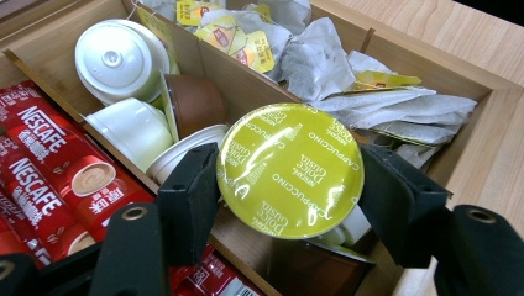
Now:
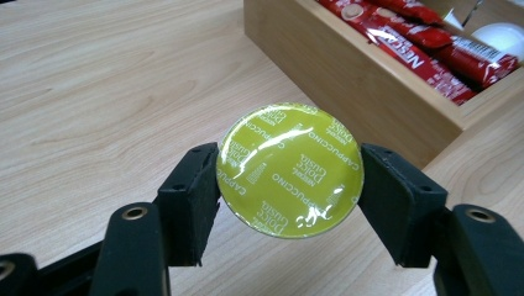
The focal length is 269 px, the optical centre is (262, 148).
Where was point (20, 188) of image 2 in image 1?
out of view
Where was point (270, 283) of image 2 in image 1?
out of view
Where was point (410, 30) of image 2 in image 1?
out of view
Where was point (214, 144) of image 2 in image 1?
on the gripper
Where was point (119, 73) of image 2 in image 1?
out of view
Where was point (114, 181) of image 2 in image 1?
out of view
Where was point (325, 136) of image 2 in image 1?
moved
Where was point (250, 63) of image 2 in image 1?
out of view
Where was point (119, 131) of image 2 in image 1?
out of view
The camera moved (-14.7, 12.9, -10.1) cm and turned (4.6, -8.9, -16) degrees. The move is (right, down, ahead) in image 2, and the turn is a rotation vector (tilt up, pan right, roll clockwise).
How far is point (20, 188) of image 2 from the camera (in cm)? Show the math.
Same point in image 1: out of view, so can't triangulate
Depth ≈ 19.1 cm
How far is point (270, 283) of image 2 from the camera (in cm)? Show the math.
Same point in image 1: out of view, so can't triangulate
Depth ≈ 16.4 cm
